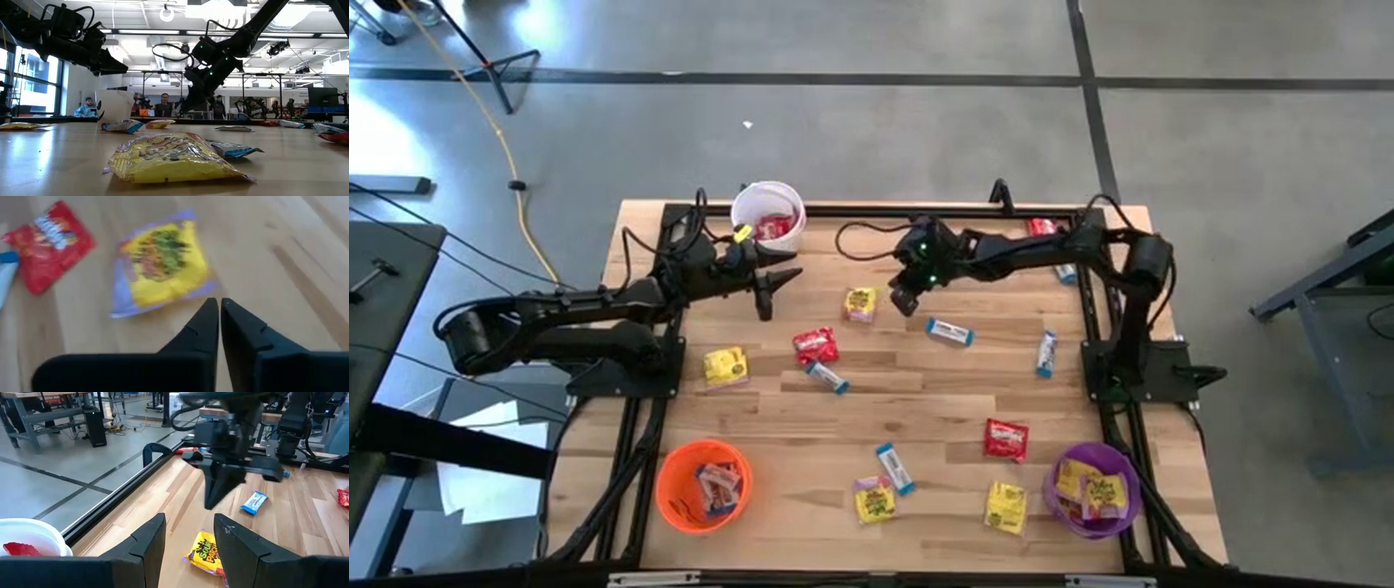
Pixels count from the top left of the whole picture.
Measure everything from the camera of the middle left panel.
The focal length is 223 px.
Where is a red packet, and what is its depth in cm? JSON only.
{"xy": [46, 245], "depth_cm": 20.6}
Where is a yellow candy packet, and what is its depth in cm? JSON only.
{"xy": [162, 263], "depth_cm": 15.9}
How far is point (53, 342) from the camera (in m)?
0.18
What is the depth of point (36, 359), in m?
0.18
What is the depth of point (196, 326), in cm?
7.4
